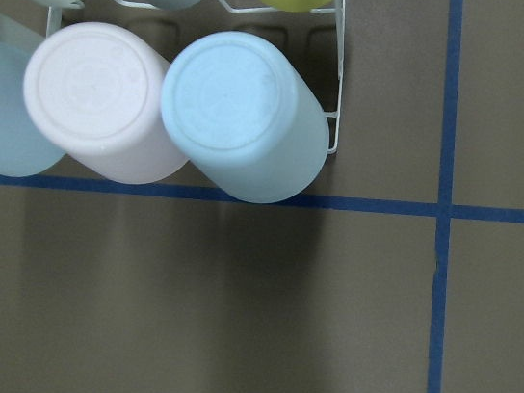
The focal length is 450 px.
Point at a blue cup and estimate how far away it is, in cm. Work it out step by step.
Location: (247, 119)
Endpoints: (196, 165), (296, 70)
Size in the image = √((296 - 196)² + (165 - 70)²) = 138 px
True size ≈ 5.7 cm
Distance from the camera = focal length · true size / size in the image = 450 · 5.7 / 138 = 18.6 cm
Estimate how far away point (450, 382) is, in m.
0.317
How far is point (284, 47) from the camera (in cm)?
34.3
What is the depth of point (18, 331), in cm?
34.1
